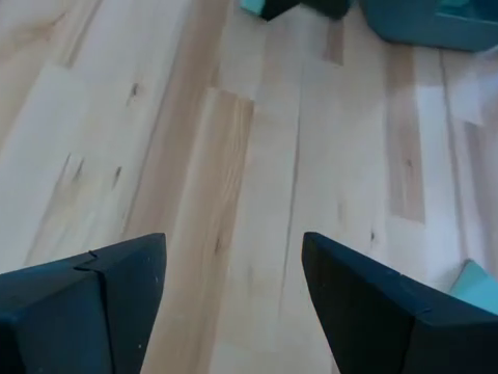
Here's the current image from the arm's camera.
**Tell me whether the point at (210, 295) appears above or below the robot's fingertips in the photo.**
Below

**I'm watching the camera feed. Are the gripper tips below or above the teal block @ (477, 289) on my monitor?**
Above

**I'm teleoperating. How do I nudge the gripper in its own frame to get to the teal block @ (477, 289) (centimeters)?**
Right by 21 cm, down by 11 cm, forward by 13 cm

